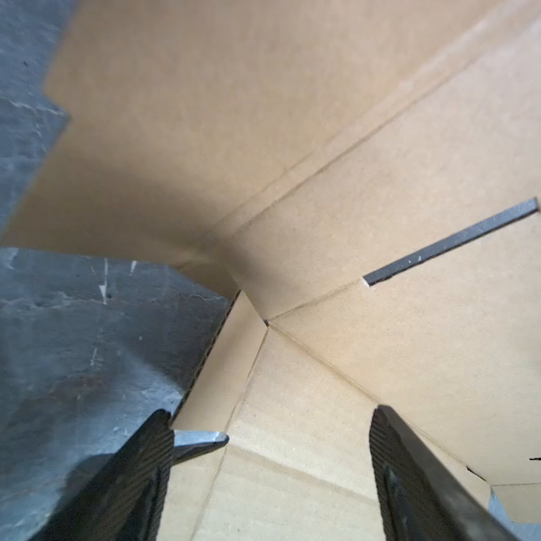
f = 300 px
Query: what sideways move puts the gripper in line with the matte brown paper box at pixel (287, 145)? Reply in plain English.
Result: Roughly 0.4 cm right for the matte brown paper box.
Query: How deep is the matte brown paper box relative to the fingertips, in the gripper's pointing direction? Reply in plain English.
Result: 1.2 cm.
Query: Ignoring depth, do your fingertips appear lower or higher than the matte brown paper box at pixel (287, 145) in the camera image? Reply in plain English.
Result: In the camera image, the fingertips appear lower than the matte brown paper box at pixel (287, 145).
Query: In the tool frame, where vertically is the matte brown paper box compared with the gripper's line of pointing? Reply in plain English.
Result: Go 7.8 cm up.
